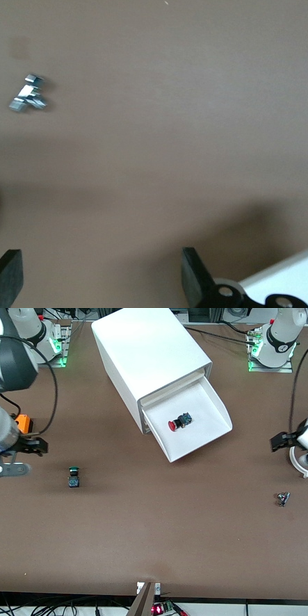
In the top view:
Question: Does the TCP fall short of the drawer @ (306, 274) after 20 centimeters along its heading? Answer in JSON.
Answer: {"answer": false}

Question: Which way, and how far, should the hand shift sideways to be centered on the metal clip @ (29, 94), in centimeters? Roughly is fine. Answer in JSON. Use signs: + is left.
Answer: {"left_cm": 11}

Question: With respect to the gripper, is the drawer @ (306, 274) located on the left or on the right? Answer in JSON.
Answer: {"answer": "right"}

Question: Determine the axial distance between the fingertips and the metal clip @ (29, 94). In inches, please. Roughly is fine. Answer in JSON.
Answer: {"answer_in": 8}

